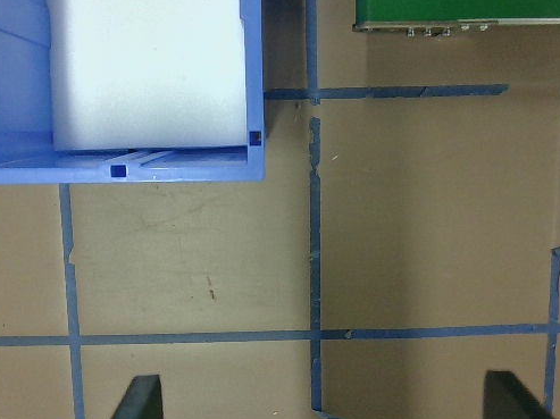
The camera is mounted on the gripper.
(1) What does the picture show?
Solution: A brown surface marked with a grid of tape, with a plastic bin holding something white at the upper left, part of a green object at the top right, and dark gripper tips at the bottom.
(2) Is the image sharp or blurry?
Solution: Mostly sharp
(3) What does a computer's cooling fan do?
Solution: It moves air to carry heat away from the components.
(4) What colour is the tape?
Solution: Blue
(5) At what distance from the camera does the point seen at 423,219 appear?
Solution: 0.515 m.
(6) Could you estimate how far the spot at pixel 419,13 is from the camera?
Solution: 0.414 m.
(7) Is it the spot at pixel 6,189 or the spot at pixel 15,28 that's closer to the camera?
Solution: The spot at pixel 15,28.
